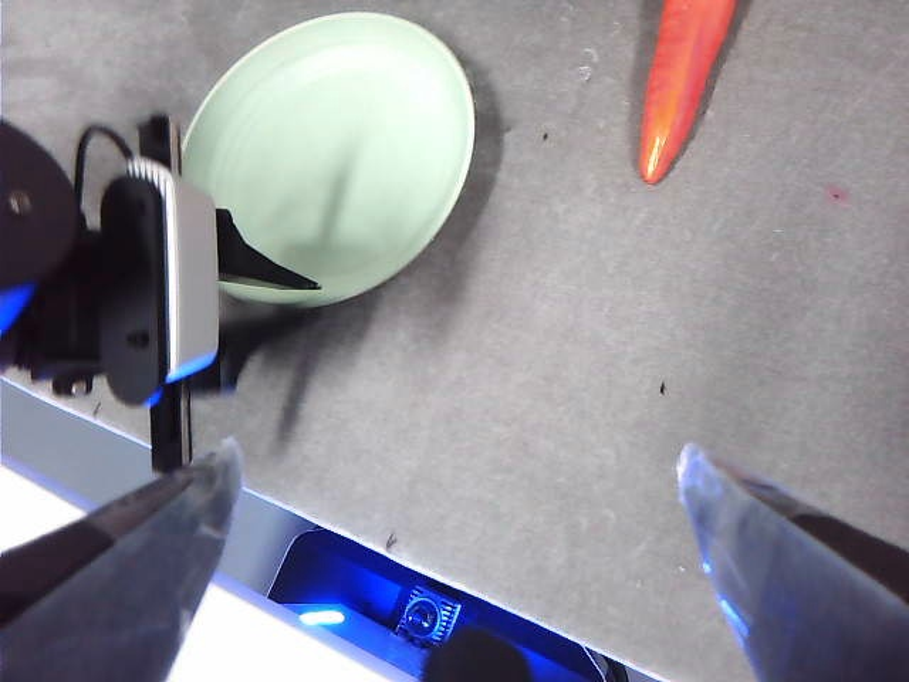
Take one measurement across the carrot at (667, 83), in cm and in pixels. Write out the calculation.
Physical size ≈ 2.9 cm
Edges: (649, 78), (701, 94)
Size in the image = √((701 - 649)² + (94 - 78)²) = 54 px
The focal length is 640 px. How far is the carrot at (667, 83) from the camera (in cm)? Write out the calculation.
Distance = focal length × physical size / size in the image = 640 × 2.9 / 54 = 34.4 cm
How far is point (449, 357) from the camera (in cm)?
35.9
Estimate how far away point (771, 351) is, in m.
0.315
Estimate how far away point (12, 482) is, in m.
0.415
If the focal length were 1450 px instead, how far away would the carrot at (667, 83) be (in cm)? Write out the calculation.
Distance = focal length × physical size / size in the image = 1450 × 2.9 / 54 = 77.9 cm
